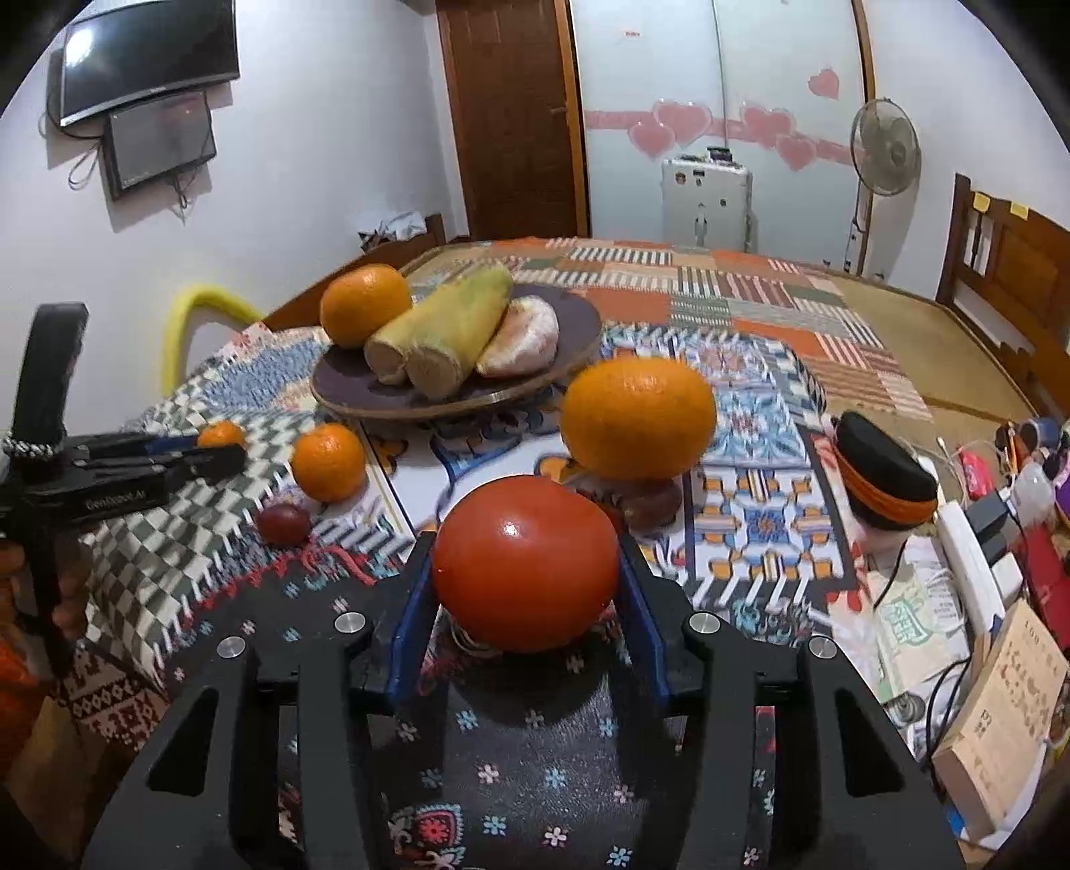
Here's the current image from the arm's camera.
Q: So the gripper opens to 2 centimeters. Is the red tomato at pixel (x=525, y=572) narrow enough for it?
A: No
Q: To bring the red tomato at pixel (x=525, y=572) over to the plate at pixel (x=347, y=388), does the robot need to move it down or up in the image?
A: Up
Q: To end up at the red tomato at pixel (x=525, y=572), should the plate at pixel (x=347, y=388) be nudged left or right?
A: Right
